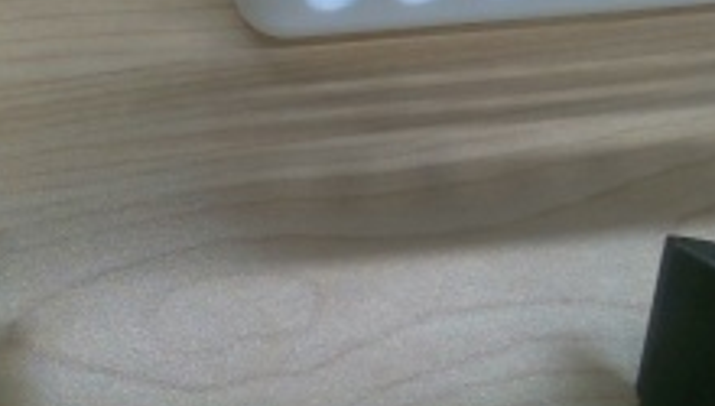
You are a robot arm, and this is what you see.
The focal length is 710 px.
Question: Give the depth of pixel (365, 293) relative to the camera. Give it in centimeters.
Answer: ~10.9 centimeters

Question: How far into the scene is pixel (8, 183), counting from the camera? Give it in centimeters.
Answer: ~11.1 centimeters

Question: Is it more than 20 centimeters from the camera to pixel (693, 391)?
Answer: no

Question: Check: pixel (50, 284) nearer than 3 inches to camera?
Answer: no

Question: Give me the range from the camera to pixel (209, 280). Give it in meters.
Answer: ~0.106 meters

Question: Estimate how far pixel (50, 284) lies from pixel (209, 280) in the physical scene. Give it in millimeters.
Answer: ~25 millimeters

